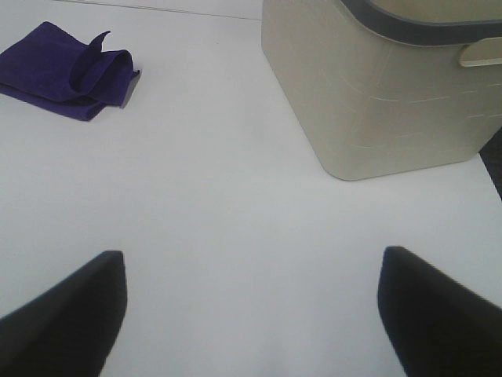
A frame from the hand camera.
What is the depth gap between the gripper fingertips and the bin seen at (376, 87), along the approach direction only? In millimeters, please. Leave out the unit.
244

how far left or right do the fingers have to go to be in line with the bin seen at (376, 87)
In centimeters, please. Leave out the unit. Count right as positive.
11.4

